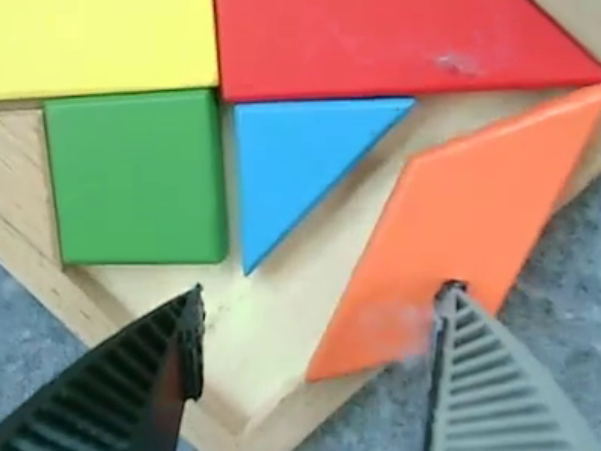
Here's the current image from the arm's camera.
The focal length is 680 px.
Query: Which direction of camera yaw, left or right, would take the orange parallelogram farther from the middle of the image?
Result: left
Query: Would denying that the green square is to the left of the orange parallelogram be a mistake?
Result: yes
